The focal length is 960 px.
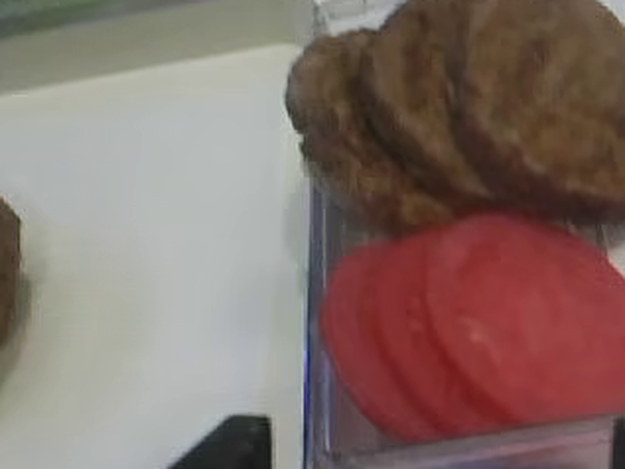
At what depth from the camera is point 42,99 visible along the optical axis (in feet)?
1.558

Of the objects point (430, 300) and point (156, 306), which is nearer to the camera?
point (430, 300)

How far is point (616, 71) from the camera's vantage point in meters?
0.345

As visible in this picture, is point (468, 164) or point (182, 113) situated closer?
point (468, 164)

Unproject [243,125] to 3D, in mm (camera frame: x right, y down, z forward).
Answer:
(-29, -47, 426)

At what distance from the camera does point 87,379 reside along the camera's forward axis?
373 millimetres

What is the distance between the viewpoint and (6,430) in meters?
0.370

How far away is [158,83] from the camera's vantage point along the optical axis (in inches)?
18.05

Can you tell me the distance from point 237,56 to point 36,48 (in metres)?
0.093

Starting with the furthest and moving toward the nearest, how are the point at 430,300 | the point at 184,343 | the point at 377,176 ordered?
the point at 184,343 > the point at 377,176 > the point at 430,300

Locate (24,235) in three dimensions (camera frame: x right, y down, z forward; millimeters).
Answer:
(-119, 1, 426)

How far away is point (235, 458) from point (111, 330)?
28.9cm

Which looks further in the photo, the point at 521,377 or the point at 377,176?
the point at 377,176

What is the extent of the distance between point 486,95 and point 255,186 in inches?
4.69

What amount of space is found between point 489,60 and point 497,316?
0.300ft

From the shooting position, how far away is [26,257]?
16.49 inches

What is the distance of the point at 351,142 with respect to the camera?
0.327 metres

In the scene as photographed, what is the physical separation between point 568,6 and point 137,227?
0.193 metres

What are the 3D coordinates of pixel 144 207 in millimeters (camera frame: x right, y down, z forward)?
(-69, -11, 416)

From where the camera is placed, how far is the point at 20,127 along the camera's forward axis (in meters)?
0.468

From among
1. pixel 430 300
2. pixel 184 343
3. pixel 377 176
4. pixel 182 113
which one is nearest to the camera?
pixel 430 300

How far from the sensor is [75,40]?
0.465 meters

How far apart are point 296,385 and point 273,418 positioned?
0.57 inches
